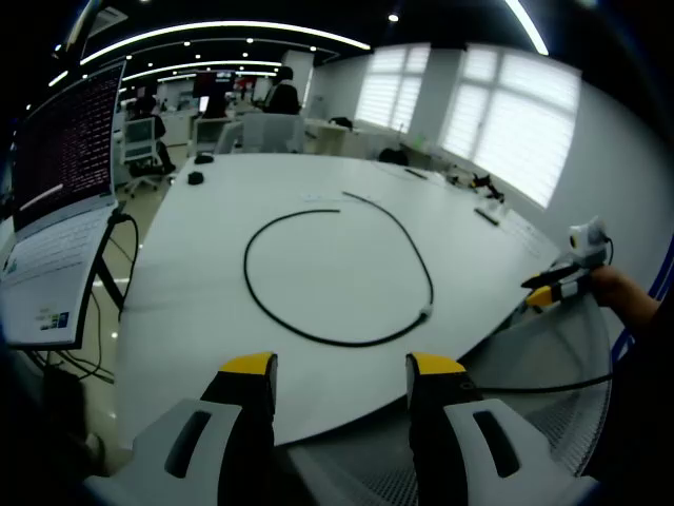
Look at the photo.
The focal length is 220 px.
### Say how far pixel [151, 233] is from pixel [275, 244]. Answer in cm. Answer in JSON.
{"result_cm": 32.3}

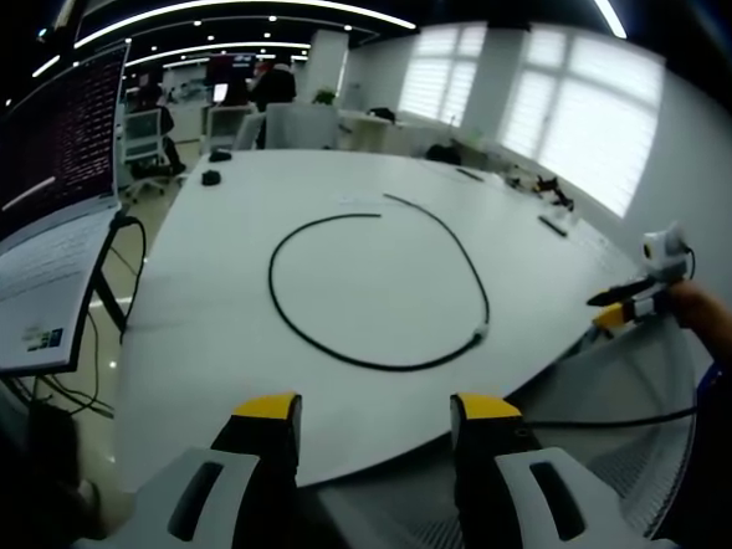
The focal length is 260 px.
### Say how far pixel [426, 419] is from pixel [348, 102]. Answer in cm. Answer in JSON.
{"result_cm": 588.0}

